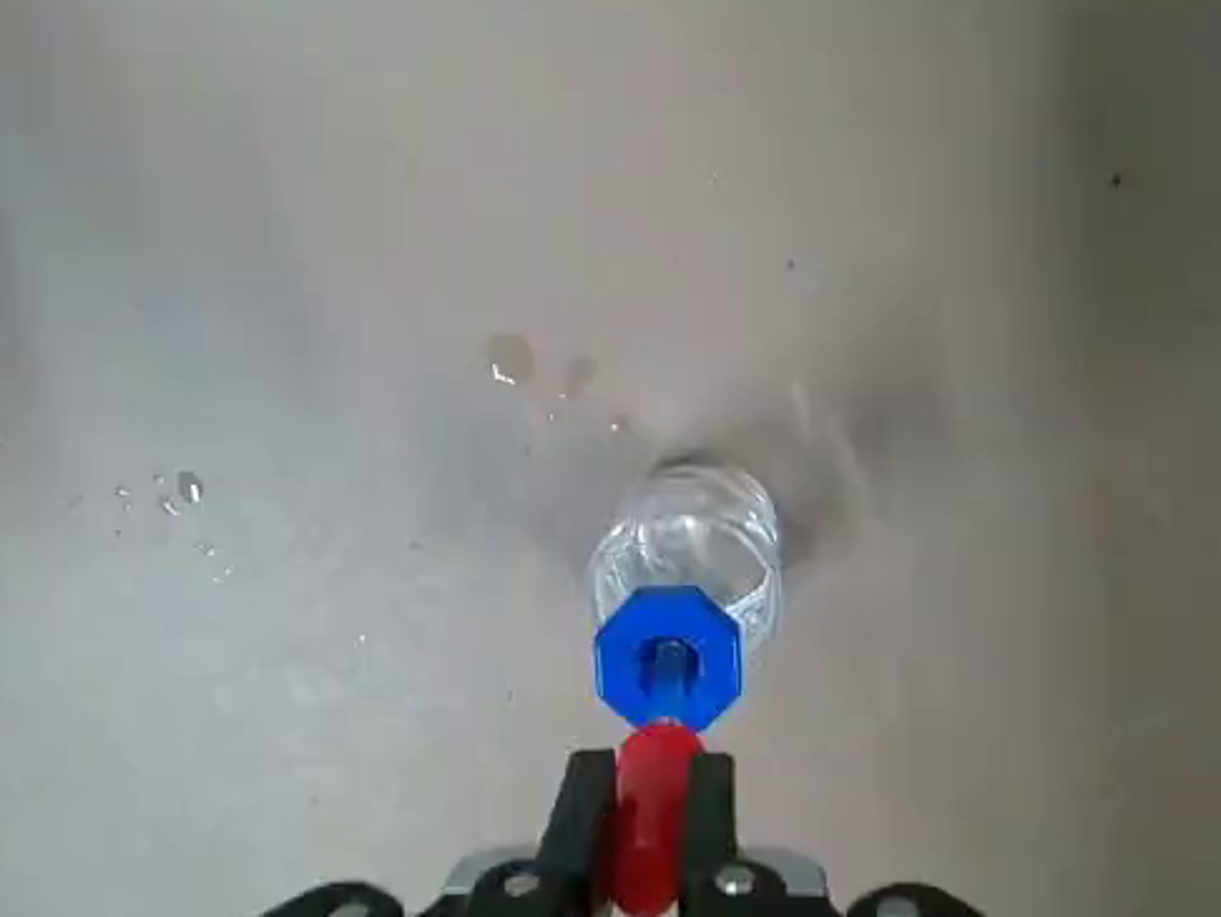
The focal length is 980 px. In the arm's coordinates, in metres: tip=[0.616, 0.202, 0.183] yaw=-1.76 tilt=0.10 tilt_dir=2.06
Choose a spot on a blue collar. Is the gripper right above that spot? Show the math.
Blue collar: at (667, 659)
Where the gripper would land: (664, 767)
Gap right in the image ~ -0.007 m
Gap up in the image ~ -0.006 m (as if seen from straight overhead; perspective puts the point's pixel above the landing spot)
Image right, in the arm's axes = (cos(yaw), sin(yaw)) = (cos(-1.76), sin(-1.76)) = (-0.188, -0.982)
Image up, in the arm's axes = (-sin(yaw), cos(yaw)) = (0.982, -0.188)
Move = gap right * image right + gap up * image up = -0.007 * (-0.188, -0.982) + (-0.006) * (0.982, -0.188) = (-0.005, 0.008) m
New position = tip + move = (0.616, 0.202) + (-0.005, 0.008) = (0.611, 0.210) m
Distance to move = sqrt((-0.005)**2 + 0.008**2) = 0.009 m
Lined up (within 0.02 m)? 0.009 < 0.02, so yes
